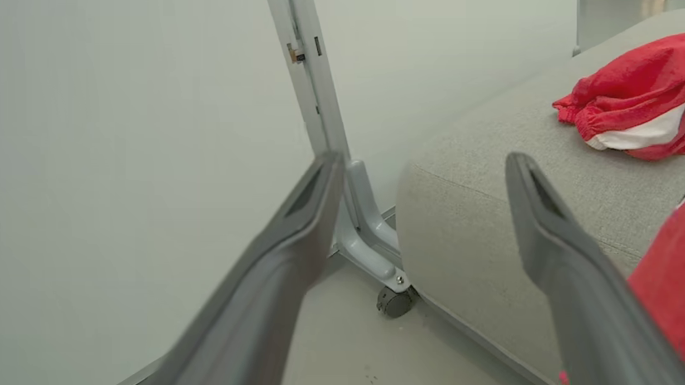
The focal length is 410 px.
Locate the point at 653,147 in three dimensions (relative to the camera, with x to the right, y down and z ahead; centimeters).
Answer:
(32.7, -4.4, 37.6)

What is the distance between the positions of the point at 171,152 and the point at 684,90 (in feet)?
2.215

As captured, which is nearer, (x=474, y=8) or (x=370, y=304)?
(x=370, y=304)

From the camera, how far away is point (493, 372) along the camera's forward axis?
0.635 meters

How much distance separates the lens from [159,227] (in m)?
0.685

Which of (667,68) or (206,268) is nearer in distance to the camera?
(667,68)

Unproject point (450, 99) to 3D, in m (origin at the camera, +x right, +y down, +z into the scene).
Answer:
(0.263, -0.227, 0.949)

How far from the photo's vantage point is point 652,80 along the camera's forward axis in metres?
0.380

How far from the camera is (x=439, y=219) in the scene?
543 millimetres

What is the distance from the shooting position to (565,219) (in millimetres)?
76

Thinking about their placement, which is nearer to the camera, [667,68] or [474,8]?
[667,68]

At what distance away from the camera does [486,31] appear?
0.947m

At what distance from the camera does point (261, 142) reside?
0.732 m

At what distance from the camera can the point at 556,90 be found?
0.603m

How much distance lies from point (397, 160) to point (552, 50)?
674 mm

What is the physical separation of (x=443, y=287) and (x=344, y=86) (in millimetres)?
419

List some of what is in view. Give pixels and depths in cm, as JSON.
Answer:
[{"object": "seat", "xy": [480, 171], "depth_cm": 50.7}]

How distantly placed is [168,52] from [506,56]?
824 millimetres
